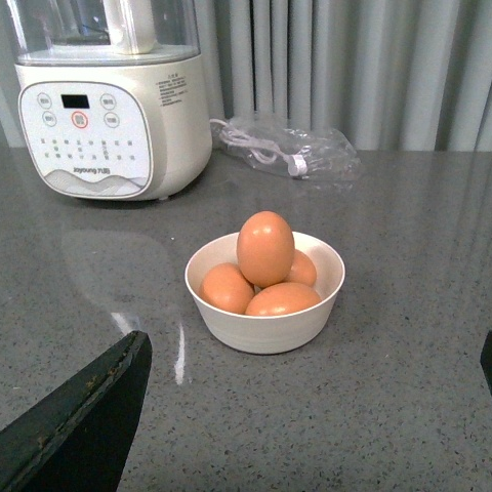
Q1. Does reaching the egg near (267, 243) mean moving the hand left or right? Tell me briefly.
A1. Easy: left.

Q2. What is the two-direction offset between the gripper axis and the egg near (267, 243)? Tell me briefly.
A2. It's 0.6 inches left and 2.6 inches down.

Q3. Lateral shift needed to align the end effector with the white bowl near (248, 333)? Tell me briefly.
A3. 1.0 inches left, approximately.

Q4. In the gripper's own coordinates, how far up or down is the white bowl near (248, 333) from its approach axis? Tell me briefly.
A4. It's 4.4 inches down.

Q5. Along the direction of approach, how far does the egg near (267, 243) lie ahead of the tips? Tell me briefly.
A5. About 6.8 inches, forward only.

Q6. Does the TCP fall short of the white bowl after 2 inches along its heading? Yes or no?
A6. yes

